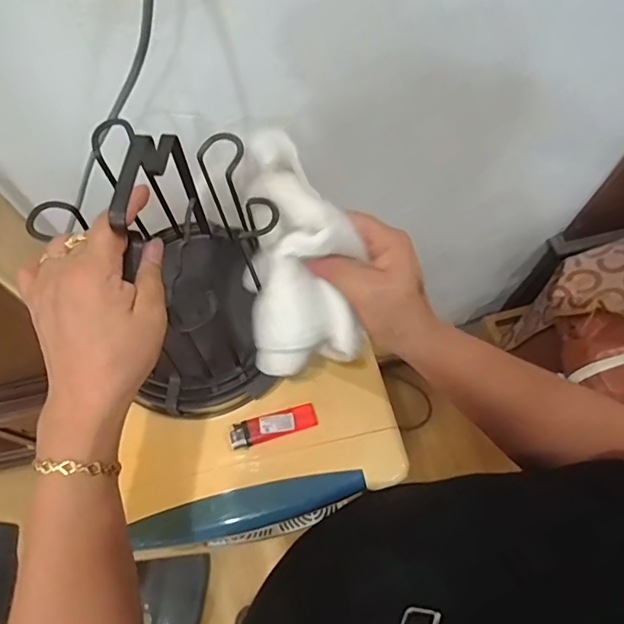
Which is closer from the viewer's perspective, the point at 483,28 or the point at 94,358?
the point at 94,358

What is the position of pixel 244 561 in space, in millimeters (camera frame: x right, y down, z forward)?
(-173, 633, 1245)

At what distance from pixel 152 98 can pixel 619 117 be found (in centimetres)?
63.3

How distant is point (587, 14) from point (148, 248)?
2.192 ft

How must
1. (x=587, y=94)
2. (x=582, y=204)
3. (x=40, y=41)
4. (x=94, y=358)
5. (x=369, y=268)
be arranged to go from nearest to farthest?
(x=94, y=358)
(x=369, y=268)
(x=40, y=41)
(x=587, y=94)
(x=582, y=204)

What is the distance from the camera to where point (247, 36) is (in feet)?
1.438

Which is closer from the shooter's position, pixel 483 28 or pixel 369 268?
pixel 369 268

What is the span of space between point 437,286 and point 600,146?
0.323 metres

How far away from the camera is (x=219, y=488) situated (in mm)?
419

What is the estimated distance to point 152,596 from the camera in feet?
3.779

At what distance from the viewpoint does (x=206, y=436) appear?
17.08 inches

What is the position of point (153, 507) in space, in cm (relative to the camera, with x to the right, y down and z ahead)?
(-13.3, 16.3, 40.4)

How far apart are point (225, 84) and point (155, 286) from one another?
0.272 meters

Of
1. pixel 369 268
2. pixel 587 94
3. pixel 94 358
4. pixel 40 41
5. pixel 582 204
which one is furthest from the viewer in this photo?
pixel 582 204

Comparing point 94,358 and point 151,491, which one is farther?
point 151,491

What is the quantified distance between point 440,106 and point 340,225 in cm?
44.9

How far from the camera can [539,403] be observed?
0.374 meters

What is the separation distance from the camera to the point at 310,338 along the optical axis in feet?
1.195

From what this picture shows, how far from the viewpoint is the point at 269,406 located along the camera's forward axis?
45.3 cm

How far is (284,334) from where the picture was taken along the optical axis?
356 millimetres

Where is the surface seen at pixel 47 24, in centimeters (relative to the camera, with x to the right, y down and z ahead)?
(-22.1, -24.0, 39.4)

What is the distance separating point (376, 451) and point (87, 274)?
0.288 meters

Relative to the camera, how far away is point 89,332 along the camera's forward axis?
10.49 inches
